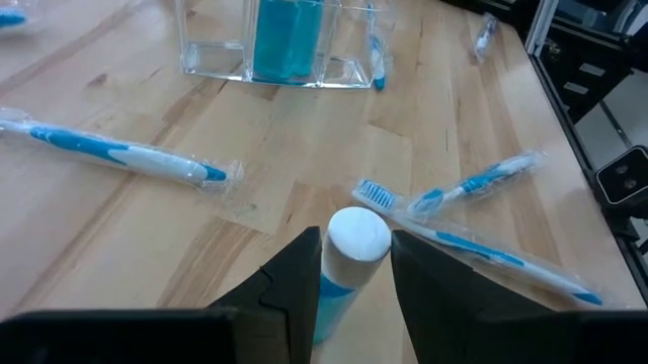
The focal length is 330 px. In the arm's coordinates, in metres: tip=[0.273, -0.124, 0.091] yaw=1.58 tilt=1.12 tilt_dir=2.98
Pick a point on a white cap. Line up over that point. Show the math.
White cap: pixel (356, 235)
Where the gripper would land: (357, 241)
Offset right in the picture: about -0.002 m
Offset up in the picture: about 0.001 m
Picture right, in the arm's axes = (cos(yaw), sin(yaw)) = (cos(1.58), sin(1.58)) = (-0.009, 1.000)
Picture up, in the arm's axes = (-sin(yaw), cos(yaw)) = (-1.000, -0.009)
Move = offset right * picture right + offset up * picture up = -0.002 * (-0.009, 1.000) + 0.001 * (-1.000, -0.009) = (-0.001, -0.002) m
New position = tip + move = (0.273, -0.124) + (-0.001, -0.002) = (0.272, -0.126) m
Length of the move = sqrt((-0.001)^2 + (-0.002)^2) = 0.002 m
Lined up before moving (within 0.02 m)? 0.002 < 0.02, so yes
